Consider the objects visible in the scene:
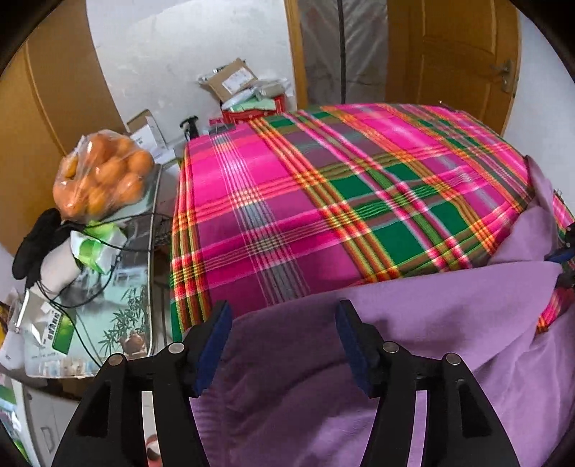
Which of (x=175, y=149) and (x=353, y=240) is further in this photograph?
(x=175, y=149)

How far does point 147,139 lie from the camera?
32.96 inches

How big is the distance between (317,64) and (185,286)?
5.153 feet

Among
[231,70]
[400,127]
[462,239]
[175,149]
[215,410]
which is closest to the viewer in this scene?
[215,410]

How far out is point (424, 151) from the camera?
25.8 centimetres

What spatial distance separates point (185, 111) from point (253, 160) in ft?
3.305

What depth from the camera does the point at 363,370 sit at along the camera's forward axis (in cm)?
7.1

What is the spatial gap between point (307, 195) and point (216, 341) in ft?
0.548

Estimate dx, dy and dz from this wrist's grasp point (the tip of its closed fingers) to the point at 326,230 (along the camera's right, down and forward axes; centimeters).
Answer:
(3.5, -4.9, 5.9)

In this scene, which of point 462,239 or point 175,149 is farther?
point 175,149

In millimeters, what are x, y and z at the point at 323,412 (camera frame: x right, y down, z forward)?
(21, 91, 96)

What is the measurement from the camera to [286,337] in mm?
122

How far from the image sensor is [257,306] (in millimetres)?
155

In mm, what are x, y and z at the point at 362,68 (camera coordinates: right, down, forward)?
(551, -1301, 1146)

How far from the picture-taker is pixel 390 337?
0.375 feet

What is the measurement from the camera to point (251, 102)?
0.795 metres

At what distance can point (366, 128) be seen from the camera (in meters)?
0.303

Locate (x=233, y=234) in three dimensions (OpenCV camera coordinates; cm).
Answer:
(-4.8, -1.2, 19.7)

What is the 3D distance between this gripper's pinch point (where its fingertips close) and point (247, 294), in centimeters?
4.3

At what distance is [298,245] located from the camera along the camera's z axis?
0.183 m

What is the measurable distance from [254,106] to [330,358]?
0.950 metres

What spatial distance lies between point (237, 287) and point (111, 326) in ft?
1.022

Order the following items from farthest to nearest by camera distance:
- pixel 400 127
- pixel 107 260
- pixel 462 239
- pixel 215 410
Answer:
pixel 107 260
pixel 400 127
pixel 462 239
pixel 215 410

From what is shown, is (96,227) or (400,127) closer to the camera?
(400,127)

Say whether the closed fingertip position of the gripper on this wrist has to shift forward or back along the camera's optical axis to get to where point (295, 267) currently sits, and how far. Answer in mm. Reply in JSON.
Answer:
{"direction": "forward", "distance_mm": 40}

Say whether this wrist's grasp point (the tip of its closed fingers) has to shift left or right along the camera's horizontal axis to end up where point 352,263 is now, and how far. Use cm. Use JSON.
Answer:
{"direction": "right", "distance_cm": 5.2}

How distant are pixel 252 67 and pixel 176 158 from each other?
0.597 m
